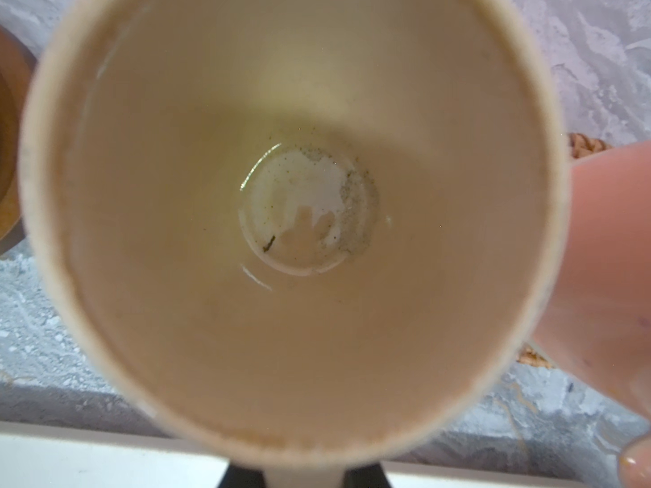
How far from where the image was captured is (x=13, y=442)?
0.425 feet

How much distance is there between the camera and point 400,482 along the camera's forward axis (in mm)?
155

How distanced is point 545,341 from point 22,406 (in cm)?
22.6

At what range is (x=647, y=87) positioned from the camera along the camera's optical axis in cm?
16.1

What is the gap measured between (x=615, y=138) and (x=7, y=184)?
283 mm

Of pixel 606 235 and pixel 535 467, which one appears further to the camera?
pixel 535 467

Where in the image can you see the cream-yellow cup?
(291,202)

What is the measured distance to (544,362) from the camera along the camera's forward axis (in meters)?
0.158

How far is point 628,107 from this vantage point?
0.161m

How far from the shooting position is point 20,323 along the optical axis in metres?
0.129

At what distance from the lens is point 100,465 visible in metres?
0.136

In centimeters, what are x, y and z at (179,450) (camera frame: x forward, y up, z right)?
(14.0, -9.0, -6.9)

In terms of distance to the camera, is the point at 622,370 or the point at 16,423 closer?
the point at 622,370

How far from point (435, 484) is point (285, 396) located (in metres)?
0.140

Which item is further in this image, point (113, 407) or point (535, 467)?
point (535, 467)

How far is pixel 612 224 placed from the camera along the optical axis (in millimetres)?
90

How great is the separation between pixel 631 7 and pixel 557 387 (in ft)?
0.601

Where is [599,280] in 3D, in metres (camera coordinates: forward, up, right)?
(0.092, -0.010, 0.077)
